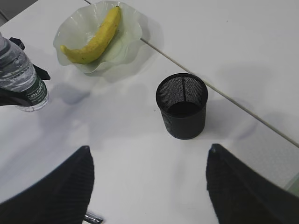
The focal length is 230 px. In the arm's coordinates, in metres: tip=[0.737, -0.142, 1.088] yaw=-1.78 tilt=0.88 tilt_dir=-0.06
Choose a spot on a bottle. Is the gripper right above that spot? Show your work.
Bottle: pixel (21, 77)
Going straight down, the gripper lands at: (176, 193)
Error right in the picture ~ -0.217 m
Error up in the picture ~ 0.158 m
Picture right, in the arm's axes = (cos(yaw), sin(yaw)) = (cos(-1.78), sin(-1.78)) = (-0.208, -0.978)
Picture up, in the arm's axes = (-sin(yaw), cos(yaw)) = (0.978, -0.208)
Move = error right * picture right + error up * picture up = -0.217 * (-0.208, -0.978) + 0.158 * (0.978, -0.208) = (0.200, 0.179) m
New position = tip + move = (0.737, -0.142) + (0.200, 0.179) = (0.937, 0.037) m
Length of the move = sqrt(0.200**2 + 0.179**2) = 0.268 m
Lined up (within 0.02 m)? 0.268 >= 0.02, so no
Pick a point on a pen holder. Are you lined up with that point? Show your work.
Pen holder: pixel (182, 105)
Going straight down, the gripper lands at: (176, 193)
Error right in the picture ~ 0.022 m
Error up in the picture ~ 0.164 m
Picture right, in the arm's axes = (cos(yaw), sin(yaw)) = (cos(-1.78), sin(-1.78)) = (-0.208, -0.978)
Picture up, in the arm's axes = (-sin(yaw), cos(yaw)) = (0.978, -0.208)
Move = error right * picture right + error up * picture up = 0.022 * (-0.208, -0.978) + 0.164 * (0.978, -0.208) = (0.156, -0.056) m
New position = tip + move = (0.737, -0.142) + (0.156, -0.056) = (0.893, -0.198) m
Length of the move = sqrt(0.156**2 + (-0.056)**2) = 0.166 m
Lined up (within 0.02 m)? 0.166 >= 0.02, so no
